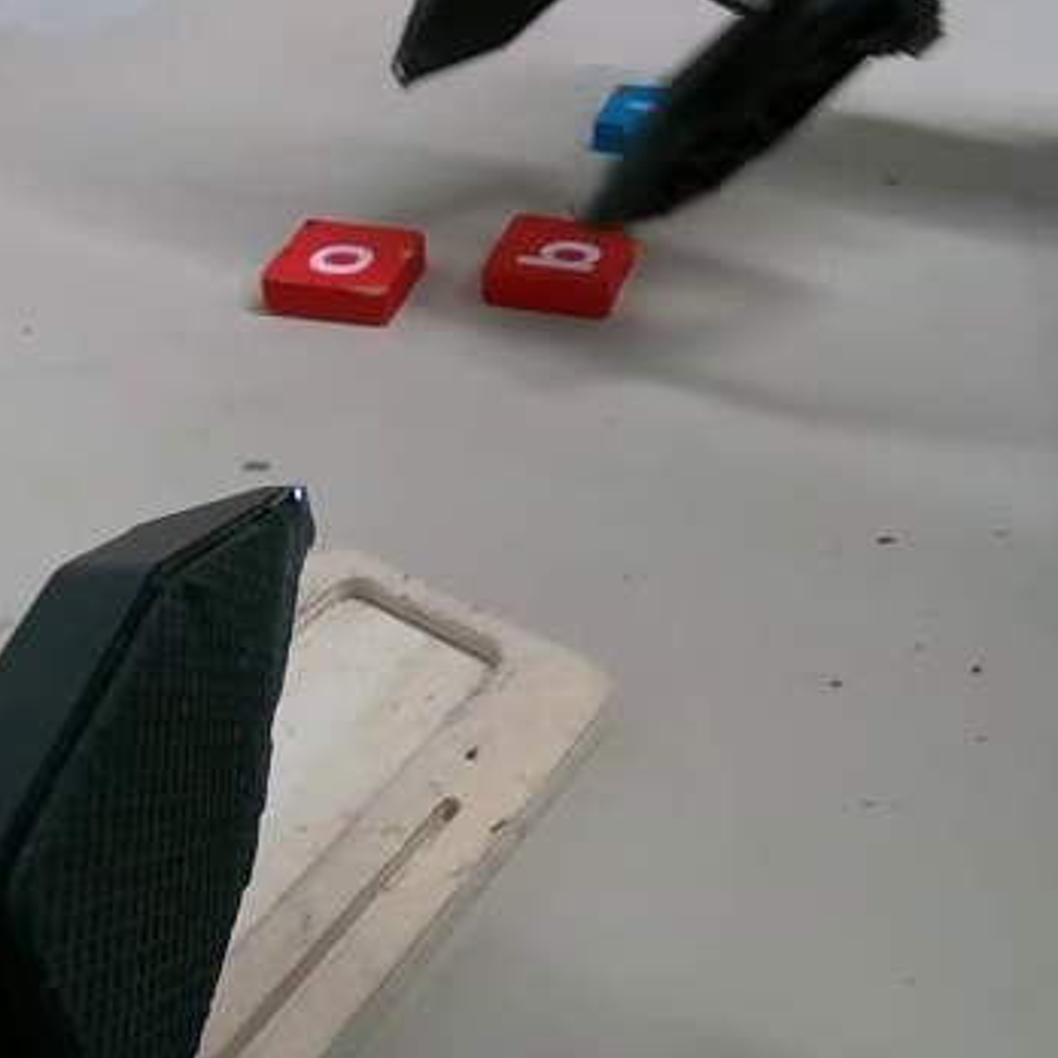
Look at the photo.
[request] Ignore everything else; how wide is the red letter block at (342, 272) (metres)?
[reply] My estimate is 0.034 metres.
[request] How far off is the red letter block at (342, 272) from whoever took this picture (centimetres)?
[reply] 28.0 centimetres or so.
